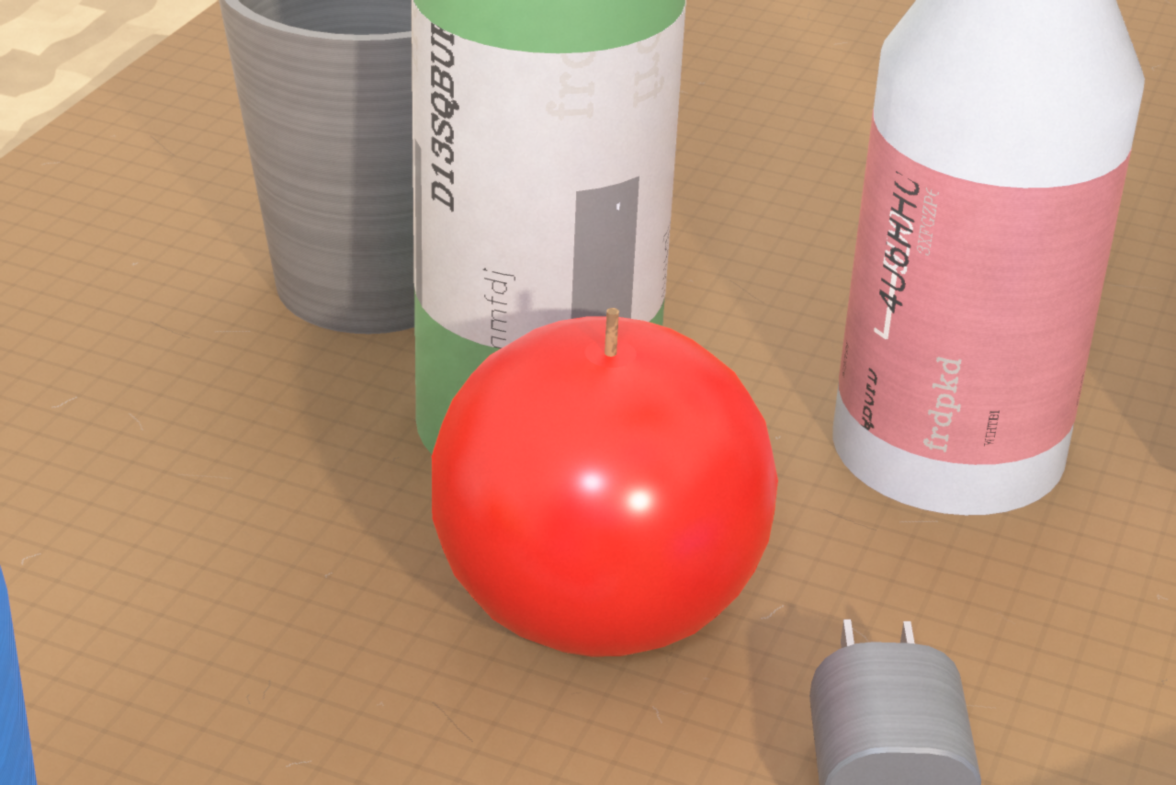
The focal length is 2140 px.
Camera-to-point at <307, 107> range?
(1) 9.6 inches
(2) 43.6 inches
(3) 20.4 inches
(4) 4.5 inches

(3)

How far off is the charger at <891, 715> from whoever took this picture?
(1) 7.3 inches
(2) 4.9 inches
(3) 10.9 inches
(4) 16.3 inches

(4)

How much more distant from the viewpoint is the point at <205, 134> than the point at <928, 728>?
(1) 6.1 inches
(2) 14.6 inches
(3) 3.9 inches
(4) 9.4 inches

(4)

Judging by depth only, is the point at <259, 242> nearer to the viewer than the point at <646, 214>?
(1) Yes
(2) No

(2)

